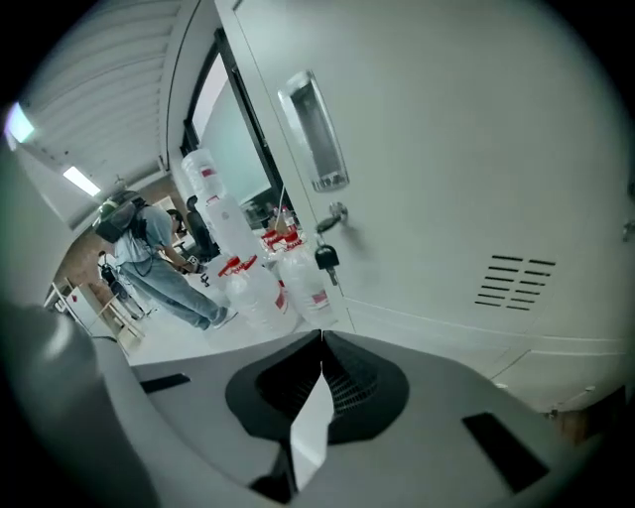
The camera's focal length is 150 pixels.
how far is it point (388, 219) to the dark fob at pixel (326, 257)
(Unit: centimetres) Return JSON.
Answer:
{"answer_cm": 6.9}
